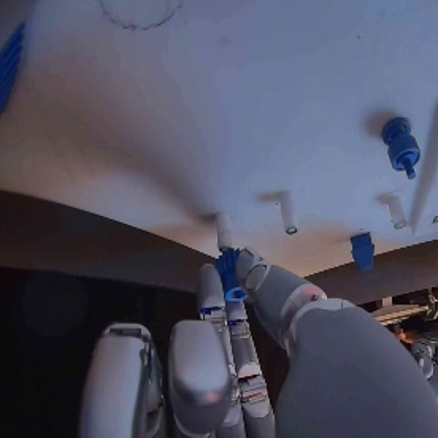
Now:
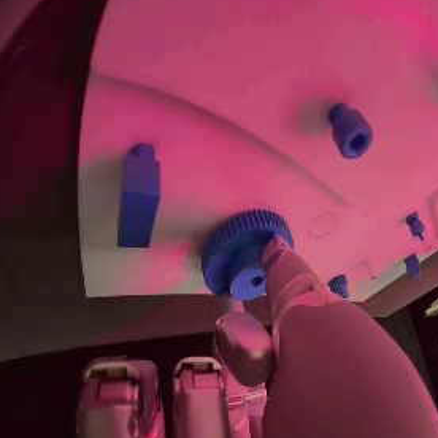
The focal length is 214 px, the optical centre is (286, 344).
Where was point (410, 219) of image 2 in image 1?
[393, 129]
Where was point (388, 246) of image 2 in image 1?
[332, 184]
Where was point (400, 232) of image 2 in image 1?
[363, 161]
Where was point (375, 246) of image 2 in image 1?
[306, 165]
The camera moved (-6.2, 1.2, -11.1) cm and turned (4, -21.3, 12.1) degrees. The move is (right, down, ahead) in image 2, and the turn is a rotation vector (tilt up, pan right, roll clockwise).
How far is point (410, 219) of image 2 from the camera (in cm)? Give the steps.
Match in image 1: (393, 129)
Lens distortion: too large to triangulate
Estimated depth ≈ 16.5 cm
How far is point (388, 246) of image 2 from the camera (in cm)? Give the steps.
Match in image 1: (332, 184)
Lens distortion: too large to triangulate
Estimated depth ≈ 20.9 cm
